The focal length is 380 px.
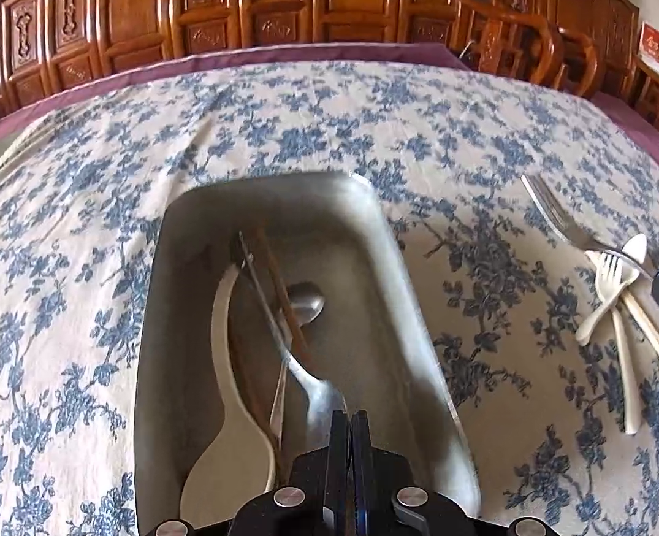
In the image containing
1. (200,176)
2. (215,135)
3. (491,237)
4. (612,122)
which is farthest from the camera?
(612,122)

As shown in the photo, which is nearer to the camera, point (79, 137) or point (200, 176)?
point (200, 176)

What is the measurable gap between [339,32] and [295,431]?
120.6 cm

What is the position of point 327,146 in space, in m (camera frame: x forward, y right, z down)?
(0.352, -0.003, -0.117)

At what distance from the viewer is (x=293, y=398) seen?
0.180 metres

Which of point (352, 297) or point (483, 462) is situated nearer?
point (483, 462)

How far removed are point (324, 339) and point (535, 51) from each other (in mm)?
885

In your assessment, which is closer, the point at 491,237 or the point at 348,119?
the point at 491,237

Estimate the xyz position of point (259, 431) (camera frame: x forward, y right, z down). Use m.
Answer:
(0.158, -0.033, 0.073)

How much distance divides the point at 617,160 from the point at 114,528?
662 millimetres

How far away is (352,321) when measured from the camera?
0.217 m

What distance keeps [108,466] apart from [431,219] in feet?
0.895

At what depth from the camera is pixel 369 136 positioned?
36.9 cm

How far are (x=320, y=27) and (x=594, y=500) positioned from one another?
1.269 meters

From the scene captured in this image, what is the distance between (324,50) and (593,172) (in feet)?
2.736

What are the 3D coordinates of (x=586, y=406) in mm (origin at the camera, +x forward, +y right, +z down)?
(179, 157, 78)

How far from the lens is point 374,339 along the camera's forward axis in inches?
8.26

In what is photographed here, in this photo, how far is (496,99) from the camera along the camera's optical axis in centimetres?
48.7

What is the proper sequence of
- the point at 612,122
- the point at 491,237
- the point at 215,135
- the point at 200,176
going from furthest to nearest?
the point at 612,122
the point at 215,135
the point at 200,176
the point at 491,237

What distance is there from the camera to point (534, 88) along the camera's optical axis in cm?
57.2

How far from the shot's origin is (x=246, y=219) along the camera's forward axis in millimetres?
235

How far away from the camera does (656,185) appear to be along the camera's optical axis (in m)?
0.389

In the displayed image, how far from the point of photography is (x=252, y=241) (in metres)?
0.236
